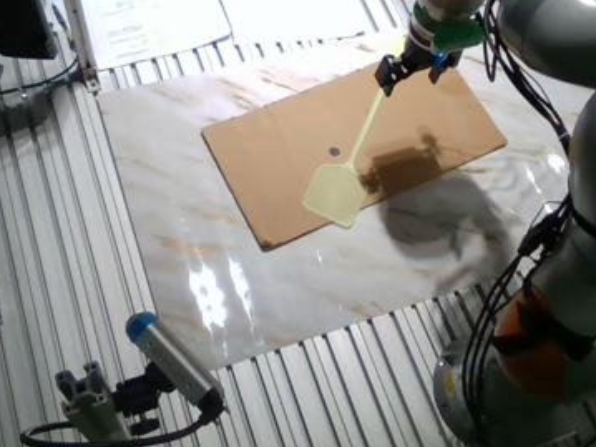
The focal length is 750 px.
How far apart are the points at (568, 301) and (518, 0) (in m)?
0.362
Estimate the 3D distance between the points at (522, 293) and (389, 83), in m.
0.470
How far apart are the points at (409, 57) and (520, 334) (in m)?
0.494
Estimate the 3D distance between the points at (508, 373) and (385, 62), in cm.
53.3
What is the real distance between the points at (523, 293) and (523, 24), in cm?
34.1
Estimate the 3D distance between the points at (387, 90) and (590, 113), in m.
0.594
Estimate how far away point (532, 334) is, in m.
0.945
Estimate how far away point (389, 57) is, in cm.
124.0
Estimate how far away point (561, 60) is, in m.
0.850
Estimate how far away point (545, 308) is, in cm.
93.1
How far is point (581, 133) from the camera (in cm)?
75.4
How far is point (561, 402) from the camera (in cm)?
98.9
